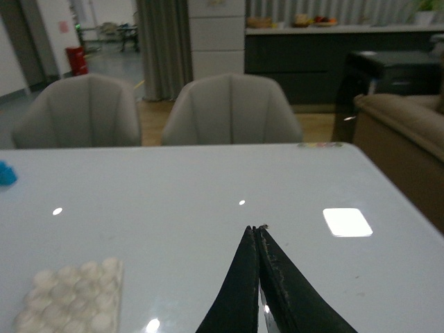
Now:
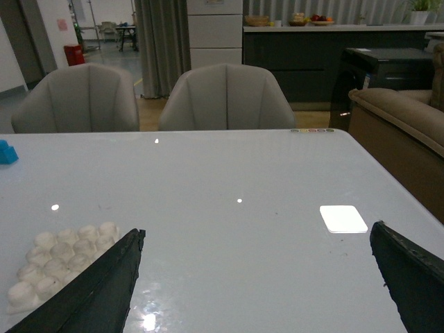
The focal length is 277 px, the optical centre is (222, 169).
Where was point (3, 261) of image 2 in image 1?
[1, 301]
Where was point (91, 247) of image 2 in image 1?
[93, 288]
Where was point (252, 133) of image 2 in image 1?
[257, 148]
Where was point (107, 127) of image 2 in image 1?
[109, 140]
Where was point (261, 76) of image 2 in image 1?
[266, 87]
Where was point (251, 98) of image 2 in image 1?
[256, 110]
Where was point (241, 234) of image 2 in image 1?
hidden
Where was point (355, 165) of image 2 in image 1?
[365, 185]
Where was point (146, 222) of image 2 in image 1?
[150, 254]
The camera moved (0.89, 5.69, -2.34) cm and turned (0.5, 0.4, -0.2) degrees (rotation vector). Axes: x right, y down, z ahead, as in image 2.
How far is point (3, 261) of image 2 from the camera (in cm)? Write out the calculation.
Same point in image 1: (1, 301)
Lens distortion: small
Without the rotation = (1, 301) rotated by (-0.5, -0.4, 0.2) degrees = (-4, 304)
Shift in y = 304 - 261 = 43 px
Pixels from centre = 304 - 169 = 135 px
Depth = (focal length * move down - pixels from centre * move ahead) / shift = (277 * 5.69 - 135 * (-2.34)) / 43 = (1576.13 - (-315.9)) / 43 = 1892.03 / 43 = 44.0 cm
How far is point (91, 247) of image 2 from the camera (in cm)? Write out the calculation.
Same point in image 1: (93, 288)
Lens distortion: small
Without the rotation = (93, 288) rotated by (-0.5, -0.4, 0.2) degrees = (90, 291)
Shift in y = 291 - 247 = 44 px
Pixels from centre = 291 - 169 = 122 px
Depth = (focal length * move down - pixels from centre * move ahead) / shift = (277 * 5.69 - 122 * (-2.34)) / 44 = (1576.13 - (-285.48)) / 44 = 1861.61 / 44 = 42.3 cm
